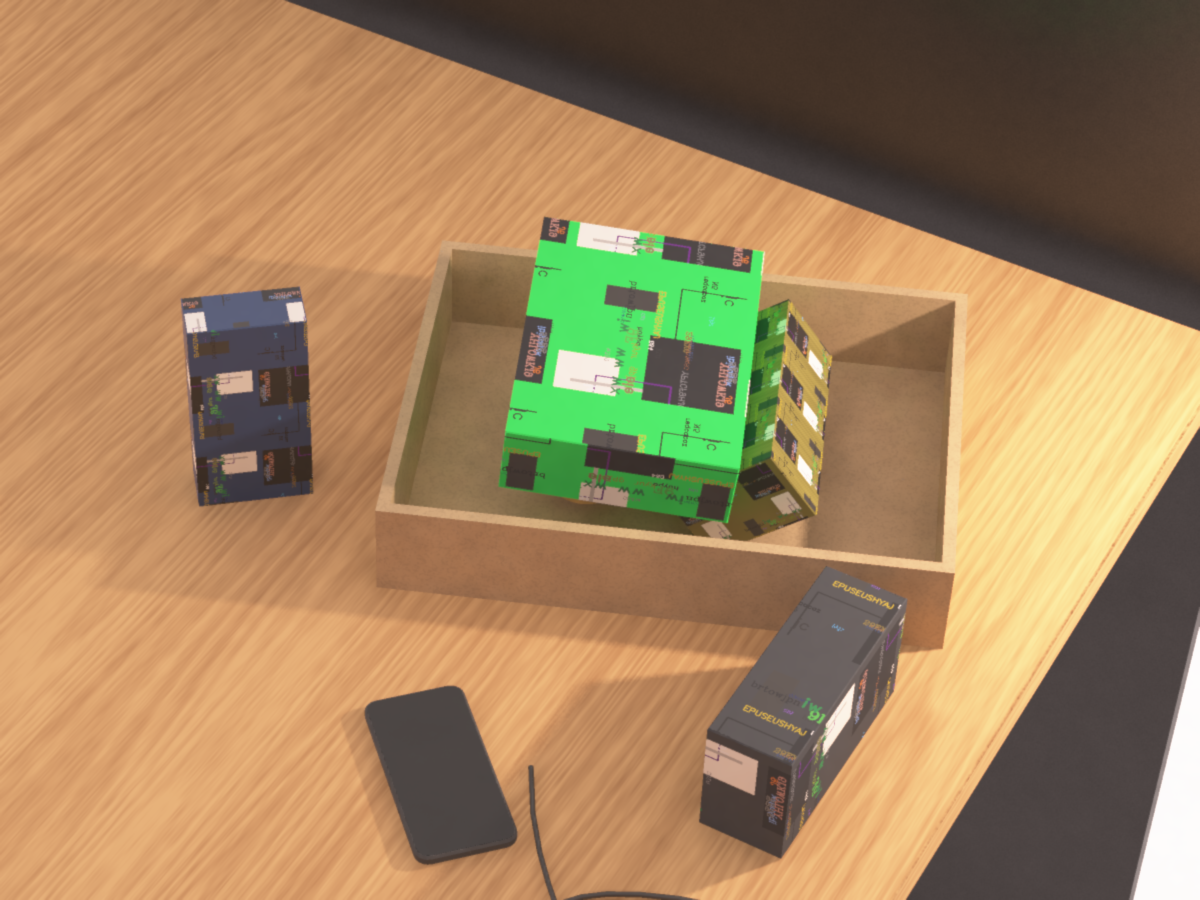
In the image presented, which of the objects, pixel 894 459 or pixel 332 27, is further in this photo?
pixel 332 27

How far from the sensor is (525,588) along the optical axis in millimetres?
2161

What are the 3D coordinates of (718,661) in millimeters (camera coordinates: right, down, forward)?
(82, 147, 2137)

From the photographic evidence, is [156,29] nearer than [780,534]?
No

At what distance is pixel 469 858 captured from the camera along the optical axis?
78.75 inches

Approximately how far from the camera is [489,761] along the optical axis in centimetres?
205.2

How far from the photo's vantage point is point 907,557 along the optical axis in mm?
2215

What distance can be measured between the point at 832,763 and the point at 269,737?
377 mm

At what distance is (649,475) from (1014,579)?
282mm

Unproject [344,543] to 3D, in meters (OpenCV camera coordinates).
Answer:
(-0.183, 0.067, 2.209)

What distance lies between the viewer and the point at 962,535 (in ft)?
7.343

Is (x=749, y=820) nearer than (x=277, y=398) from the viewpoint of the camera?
Yes

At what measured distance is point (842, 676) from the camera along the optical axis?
2004 mm

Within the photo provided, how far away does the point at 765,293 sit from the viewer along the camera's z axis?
91.86 inches

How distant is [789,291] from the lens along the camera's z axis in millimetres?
2329

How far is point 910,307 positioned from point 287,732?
591mm

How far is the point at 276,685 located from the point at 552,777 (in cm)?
20.4
